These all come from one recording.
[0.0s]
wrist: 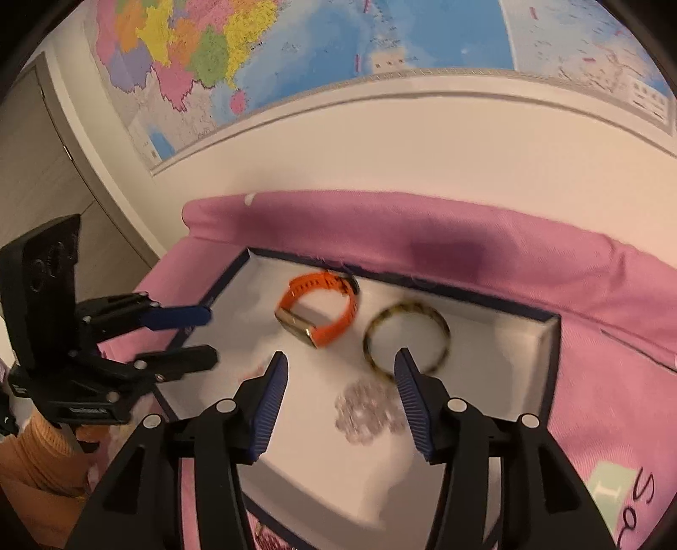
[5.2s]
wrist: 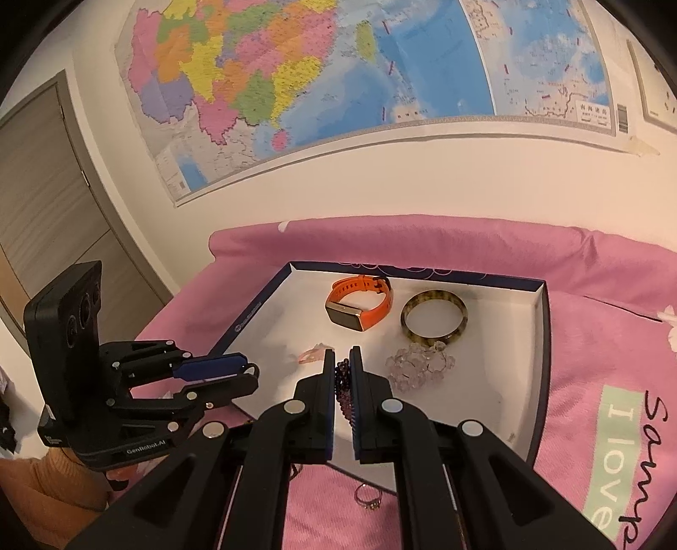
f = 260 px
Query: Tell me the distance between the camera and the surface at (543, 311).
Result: Approximately 0.165 m.
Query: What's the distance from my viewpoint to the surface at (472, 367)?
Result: Looks like 0.178 m.
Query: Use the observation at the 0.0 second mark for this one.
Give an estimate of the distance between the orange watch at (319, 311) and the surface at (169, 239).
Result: Looks like 1.076 m.
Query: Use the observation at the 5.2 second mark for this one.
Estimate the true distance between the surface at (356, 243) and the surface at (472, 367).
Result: Close to 0.226 m.
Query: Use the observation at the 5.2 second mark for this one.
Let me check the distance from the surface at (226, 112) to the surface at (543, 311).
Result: Approximately 0.488 m.
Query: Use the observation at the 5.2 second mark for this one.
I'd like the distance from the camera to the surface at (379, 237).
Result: The surface at (379, 237) sits about 0.324 m away.
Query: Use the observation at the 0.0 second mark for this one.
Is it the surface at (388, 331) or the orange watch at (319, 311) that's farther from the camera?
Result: That's the orange watch at (319, 311).
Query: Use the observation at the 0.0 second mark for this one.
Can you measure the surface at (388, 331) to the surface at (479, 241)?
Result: Straight line: 0.107 m.
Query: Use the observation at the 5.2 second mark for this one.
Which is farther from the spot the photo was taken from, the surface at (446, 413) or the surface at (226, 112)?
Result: It would be the surface at (226, 112).
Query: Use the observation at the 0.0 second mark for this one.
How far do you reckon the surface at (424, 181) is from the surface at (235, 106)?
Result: Close to 0.235 m.
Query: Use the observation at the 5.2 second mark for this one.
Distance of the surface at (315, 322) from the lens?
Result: Its depth is about 0.277 m.
